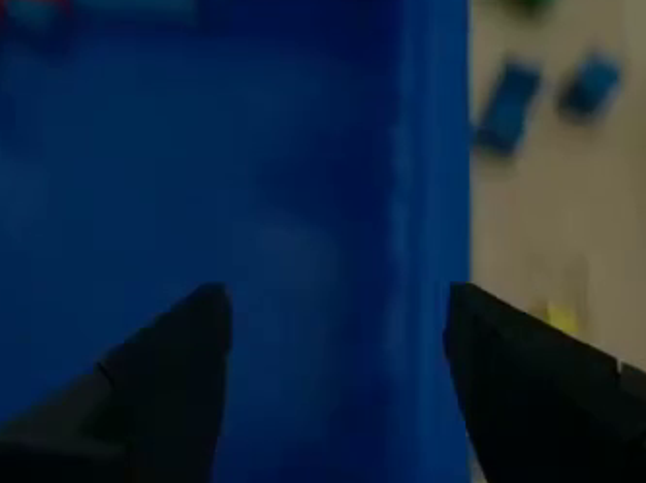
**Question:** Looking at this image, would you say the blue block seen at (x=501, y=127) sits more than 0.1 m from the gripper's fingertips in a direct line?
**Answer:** yes

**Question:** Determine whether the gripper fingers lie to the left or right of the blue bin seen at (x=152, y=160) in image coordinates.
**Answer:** right

